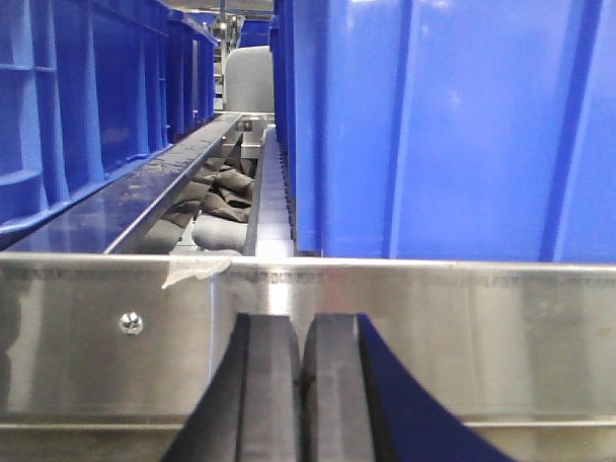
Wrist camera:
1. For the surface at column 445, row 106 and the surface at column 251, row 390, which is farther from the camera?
surface at column 445, row 106
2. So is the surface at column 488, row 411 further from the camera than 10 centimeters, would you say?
Yes.
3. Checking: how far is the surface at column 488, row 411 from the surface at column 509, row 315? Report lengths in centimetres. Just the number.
4.2
